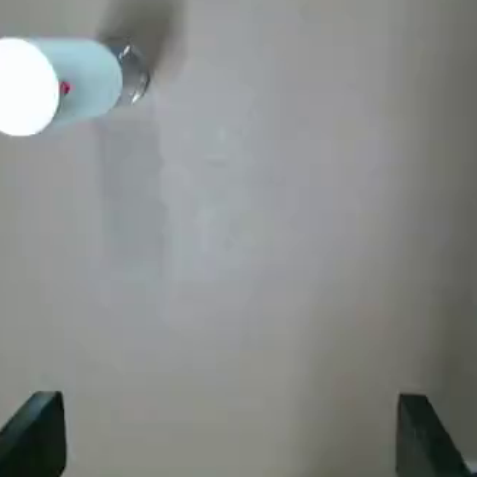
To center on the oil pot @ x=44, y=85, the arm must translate left.
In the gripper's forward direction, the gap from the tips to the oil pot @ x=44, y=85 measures 207 mm.
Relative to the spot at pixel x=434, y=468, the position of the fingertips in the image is higher.
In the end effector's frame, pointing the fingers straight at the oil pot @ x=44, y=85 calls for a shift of 132 mm to the left and 108 mm up.
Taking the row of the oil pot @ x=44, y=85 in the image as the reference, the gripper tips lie below it.
